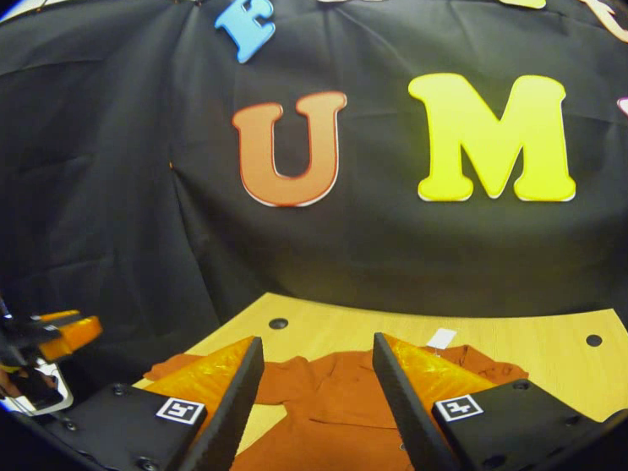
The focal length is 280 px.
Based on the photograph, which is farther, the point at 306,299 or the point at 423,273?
the point at 306,299

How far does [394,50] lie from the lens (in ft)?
1.539

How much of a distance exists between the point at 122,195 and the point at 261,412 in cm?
75.5

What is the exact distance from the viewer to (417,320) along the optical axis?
62.8 centimetres

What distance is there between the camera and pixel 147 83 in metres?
0.566

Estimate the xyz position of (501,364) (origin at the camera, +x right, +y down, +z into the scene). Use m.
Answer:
(0.374, 0.302, 0.389)

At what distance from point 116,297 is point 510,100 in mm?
1351

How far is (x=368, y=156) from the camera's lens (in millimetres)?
573

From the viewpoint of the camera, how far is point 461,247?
0.532 meters

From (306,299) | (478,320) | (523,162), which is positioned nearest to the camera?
(523,162)

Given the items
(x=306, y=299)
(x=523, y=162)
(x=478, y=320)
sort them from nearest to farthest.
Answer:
(x=523, y=162) → (x=478, y=320) → (x=306, y=299)

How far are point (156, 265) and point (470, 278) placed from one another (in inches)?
34.75

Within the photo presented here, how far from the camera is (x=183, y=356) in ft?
1.890

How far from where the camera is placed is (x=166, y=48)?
0.563m

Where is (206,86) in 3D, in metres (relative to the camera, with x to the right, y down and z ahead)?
(-0.319, -0.488, 0.634)

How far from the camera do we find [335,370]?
512 mm

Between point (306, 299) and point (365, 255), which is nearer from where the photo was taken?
point (365, 255)

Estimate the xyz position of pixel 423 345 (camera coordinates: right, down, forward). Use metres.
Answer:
(0.249, 0.289, 0.537)

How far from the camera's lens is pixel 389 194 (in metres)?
0.575

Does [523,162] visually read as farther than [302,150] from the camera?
No

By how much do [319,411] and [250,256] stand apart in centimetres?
53.0

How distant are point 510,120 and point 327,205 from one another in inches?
19.17

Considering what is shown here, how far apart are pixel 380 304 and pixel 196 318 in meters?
0.601
